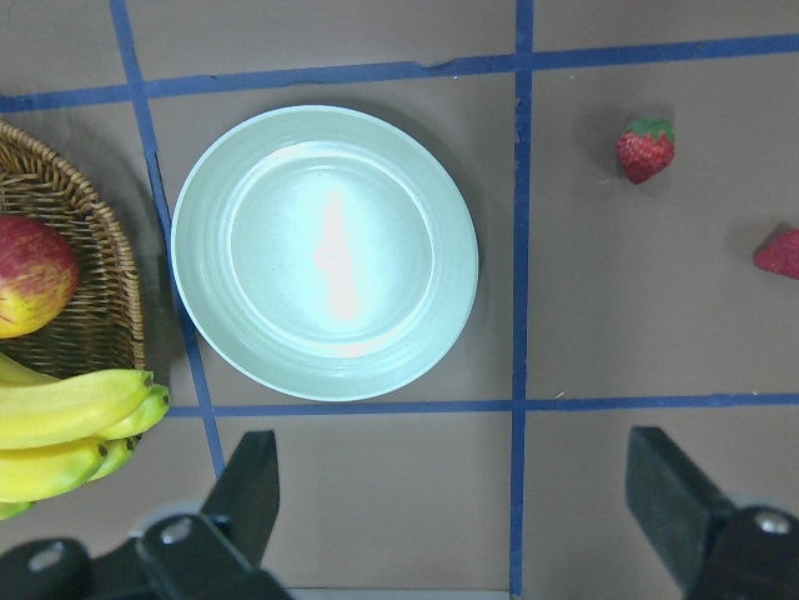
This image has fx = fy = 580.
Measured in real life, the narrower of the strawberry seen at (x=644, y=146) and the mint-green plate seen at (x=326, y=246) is the strawberry.
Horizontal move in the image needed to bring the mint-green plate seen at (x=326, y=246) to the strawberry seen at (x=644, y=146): right.
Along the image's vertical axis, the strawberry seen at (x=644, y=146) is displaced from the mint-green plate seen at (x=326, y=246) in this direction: up.
